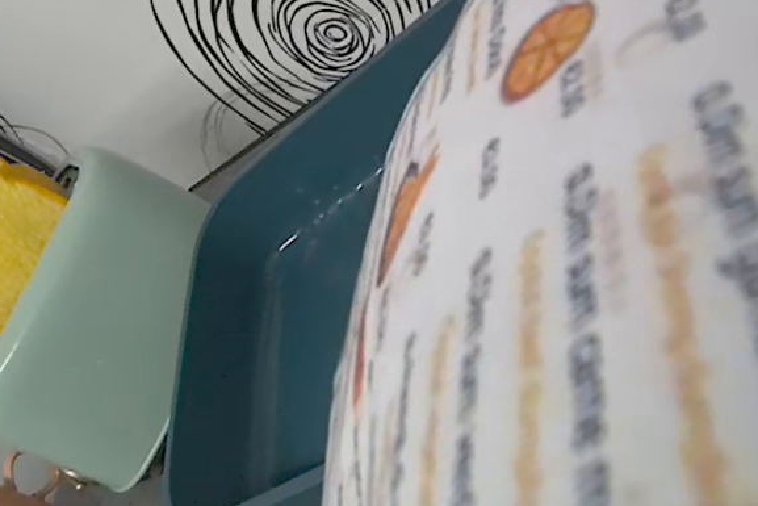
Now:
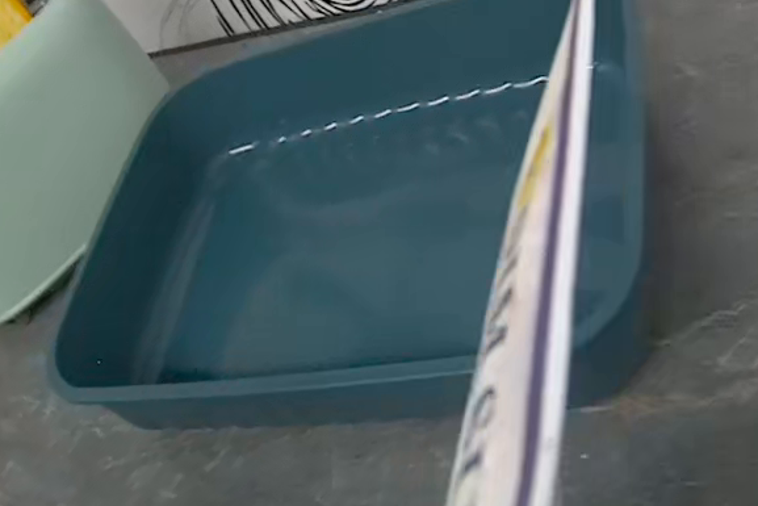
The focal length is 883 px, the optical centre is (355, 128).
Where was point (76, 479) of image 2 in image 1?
out of view
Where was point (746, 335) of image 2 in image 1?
out of view
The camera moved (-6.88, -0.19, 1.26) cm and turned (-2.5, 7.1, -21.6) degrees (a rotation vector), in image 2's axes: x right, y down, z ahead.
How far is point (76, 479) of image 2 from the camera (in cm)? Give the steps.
In image 1: out of view, so can't triangulate
Depth by eye ≈ 54.8 cm
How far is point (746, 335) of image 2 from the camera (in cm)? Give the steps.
In image 1: out of view, so can't triangulate
Depth by eye ≈ 39.8 cm
